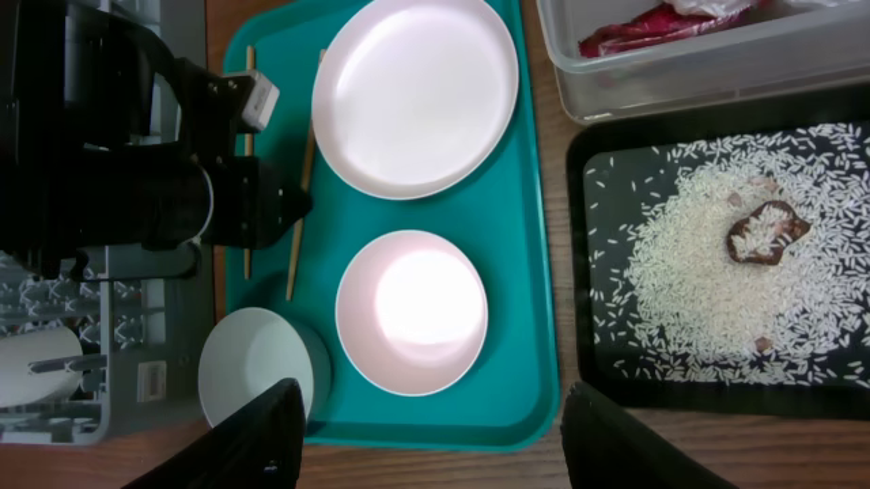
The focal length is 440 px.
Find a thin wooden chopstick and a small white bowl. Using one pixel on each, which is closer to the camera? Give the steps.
Thin wooden chopstick: at (309, 143), depth ≈ 42.0 cm
Small white bowl: at (412, 296), depth ≈ 35.8 cm
Compare the depths: 35.8 < 42.0
Closer to the camera: small white bowl
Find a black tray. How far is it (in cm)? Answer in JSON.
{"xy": [786, 113], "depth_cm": 28.5}
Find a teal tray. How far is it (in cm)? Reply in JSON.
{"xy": [491, 414], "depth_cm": 34.1}
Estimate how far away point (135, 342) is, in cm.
36.9
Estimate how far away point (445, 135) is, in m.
0.369
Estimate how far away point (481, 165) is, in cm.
36.2
